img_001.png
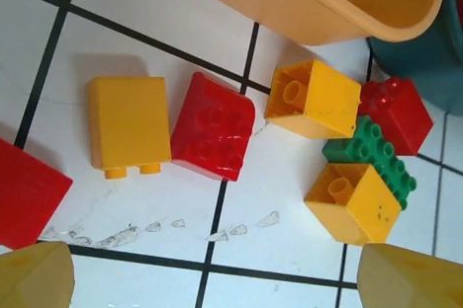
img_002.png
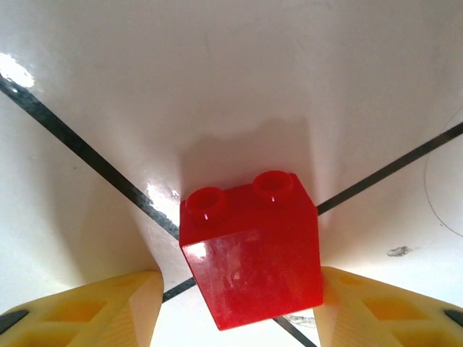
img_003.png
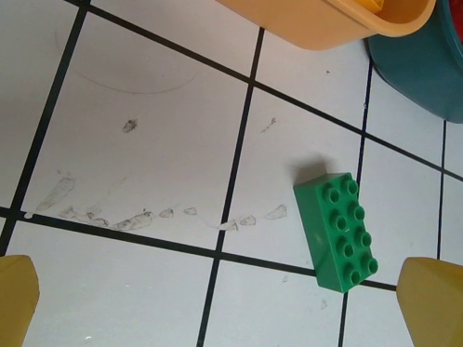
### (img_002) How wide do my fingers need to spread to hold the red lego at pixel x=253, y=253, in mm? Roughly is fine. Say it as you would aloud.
thirty-one millimetres

